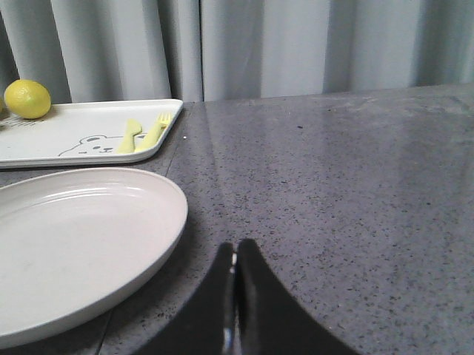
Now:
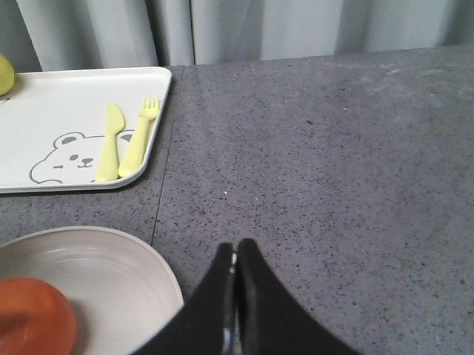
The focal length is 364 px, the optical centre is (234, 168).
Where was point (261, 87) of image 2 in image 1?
[259, 111]
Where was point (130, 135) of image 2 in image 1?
[145, 135]
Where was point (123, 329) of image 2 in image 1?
[132, 233]
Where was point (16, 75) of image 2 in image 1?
[52, 104]
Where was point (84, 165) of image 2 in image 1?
[105, 151]
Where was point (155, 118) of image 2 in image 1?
[166, 126]
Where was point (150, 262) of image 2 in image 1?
[159, 187]
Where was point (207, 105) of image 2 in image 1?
[212, 120]
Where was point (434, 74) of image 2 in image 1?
[407, 100]
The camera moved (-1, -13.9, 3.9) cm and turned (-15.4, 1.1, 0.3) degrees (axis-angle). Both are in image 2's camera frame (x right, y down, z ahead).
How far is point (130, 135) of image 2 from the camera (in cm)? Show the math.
In image 1: (145, 135)
Lens distortion: small
Without the rotation = (145, 135) rotated by (15.4, -1.1, -0.3) degrees = (131, 31)
Shift in y = 31 - 135 = -104 px
Pixels from centre = 31 - 168 = -137 px
Depth = (focal length * move down - pixels from centre * move ahead) / shift = (364 * (-13.9) - (-137) * 3.9) / (-104) = (-5059.6 - (-534.3)) / (-104) = -4525.3 / (-104) = 43.5 cm
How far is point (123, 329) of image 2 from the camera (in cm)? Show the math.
In image 1: (132, 233)
Lens distortion: small
Without the rotation = (132, 233) rotated by (15.4, -1.1, -0.3) degrees = (126, 135)
Shift in y = 135 - 329 = -194 px
Pixels from centre = 135 - 168 = -33 px
Depth = (focal length * move down - pixels from centre * move ahead) / shift = (364 * (-13.9) - (-33) * 3.9) / (-194) = (-5059.6 - (-128.7)) / (-194) = -4930.9 / (-194) = 25.4 cm
